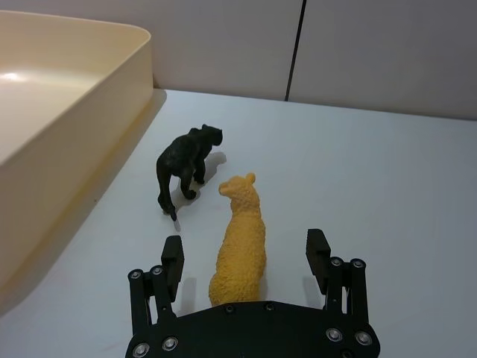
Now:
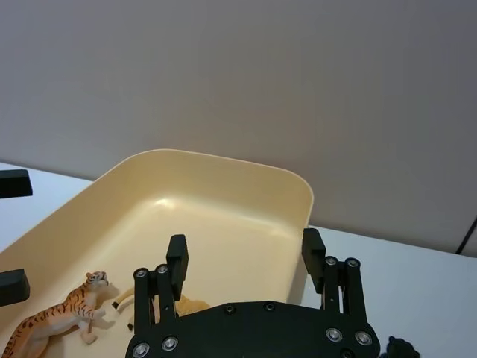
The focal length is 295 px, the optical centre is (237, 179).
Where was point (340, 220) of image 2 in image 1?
[192, 81]
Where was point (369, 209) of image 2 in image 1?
[212, 65]
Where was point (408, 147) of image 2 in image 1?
out of view
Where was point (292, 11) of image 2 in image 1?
out of view
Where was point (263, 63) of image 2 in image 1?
out of view
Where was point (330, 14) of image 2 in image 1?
out of view
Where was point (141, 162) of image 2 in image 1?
out of view
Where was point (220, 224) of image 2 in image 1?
[79, 89]
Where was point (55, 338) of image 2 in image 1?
out of view
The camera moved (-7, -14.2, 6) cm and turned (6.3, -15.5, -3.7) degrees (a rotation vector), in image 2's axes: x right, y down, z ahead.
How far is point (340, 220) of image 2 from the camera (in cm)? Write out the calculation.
Match in image 1: (192, 81)
Lens distortion: small
Without the rotation = (192, 81) rotated by (-6.3, 15.5, 3.7) degrees = (278, 116)
Disparity in y = 116 - 220 = -104 px
Pixels from centre = 116 - 179 = -63 px
Depth = (focal length * move down - pixels from centre * move ahead) / disparity = (295 * (-14.2) - (-63) * 6) / (-104) = (-4189 - (-378)) / (-104) = -3811 / (-104) = 36.6 cm
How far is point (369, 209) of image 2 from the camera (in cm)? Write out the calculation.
Match in image 1: (212, 65)
Lens distortion: small
Without the rotation = (212, 65) rotated by (-6.3, 15.5, 3.7) degrees = (298, 101)
Disparity in y = 101 - 209 = -108 px
Pixels from centre = 101 - 179 = -78 px
Depth = (focal length * move down - pixels from centre * move ahead) / disparity = (295 * (-14.2) - (-78) * 6) / (-108) = (-4189 - (-468)) / (-108) = -3721 / (-108) = 34.5 cm
